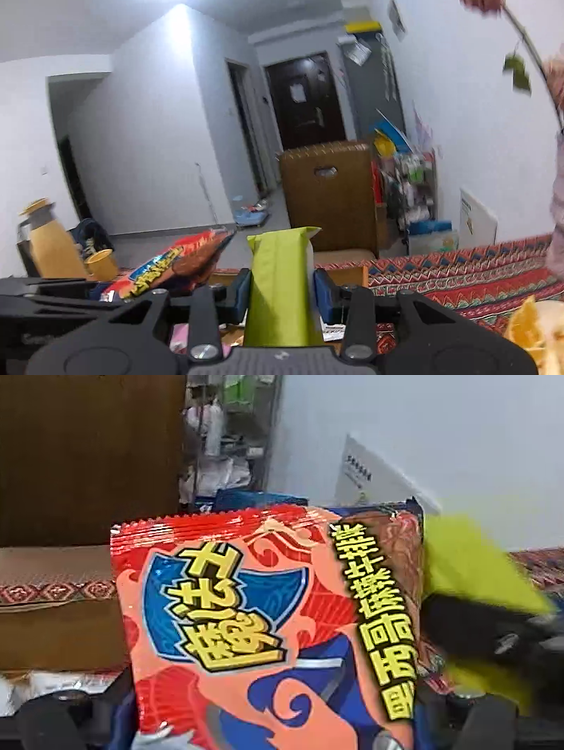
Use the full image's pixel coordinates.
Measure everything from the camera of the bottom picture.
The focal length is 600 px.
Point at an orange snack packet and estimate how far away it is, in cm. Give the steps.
Position in the image: (269, 670)
Edges: (135, 688), (417, 670)
Apparent span = sqrt((417 - 135)**2 + (688 - 670)**2) = 283 px
True span ~ 5.5 cm
Depth = focal length * true span / apparent span = 600 * 5.5 / 283 = 11.7 cm
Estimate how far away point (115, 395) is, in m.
1.01
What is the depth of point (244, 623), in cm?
11.8
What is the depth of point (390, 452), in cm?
134.1
